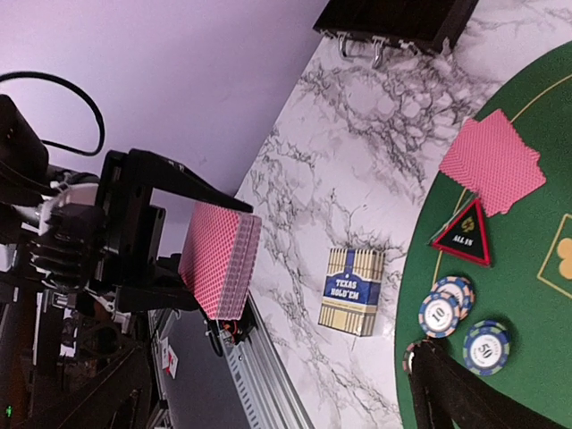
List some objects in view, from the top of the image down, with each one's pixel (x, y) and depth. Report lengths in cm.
- black case: [425, 25]; 29.4 cm
- black triangular all-in button: [465, 238]; 23.7 cm
- blue poker chip: [459, 287]; 22.3 cm
- Texas Hold'em card box: [352, 290]; 31.1 cm
- blue poker chip: [439, 315]; 22.9 cm
- blue poker chip: [486, 346]; 18.6 cm

